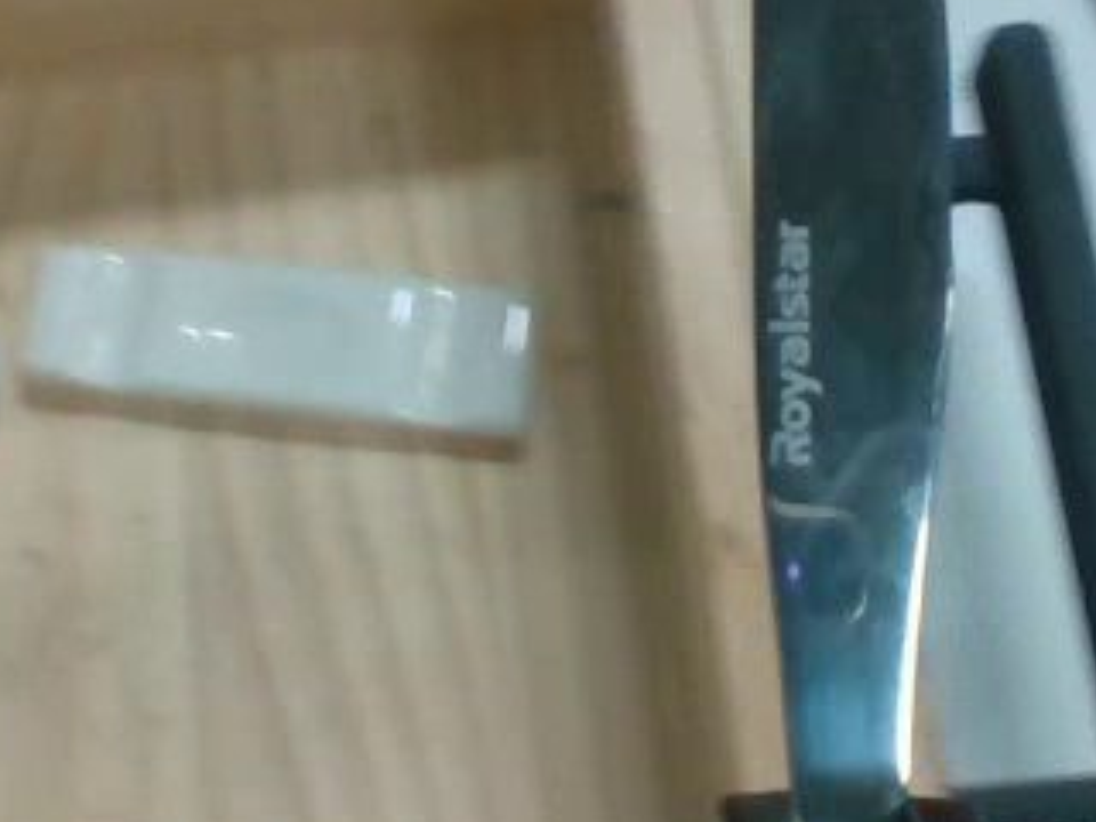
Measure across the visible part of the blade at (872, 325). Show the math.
Real size ≈ 1.5 cm
Opposite edges: (758, 325), (947, 325)
Apparent size = 947 - 758 = 189 px
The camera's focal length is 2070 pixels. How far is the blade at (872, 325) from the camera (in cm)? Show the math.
Depth = focal length × real size / apparent size = 2070 × 1.5 / 189 = 16.4 cm
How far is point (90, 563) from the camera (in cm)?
43.2
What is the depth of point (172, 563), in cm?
43.1
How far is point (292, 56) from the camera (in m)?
0.464
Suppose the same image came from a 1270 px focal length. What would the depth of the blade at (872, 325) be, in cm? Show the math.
Depth = focal length × real size / apparent size = 1270 × 1.5 / 189 = 10.1 cm
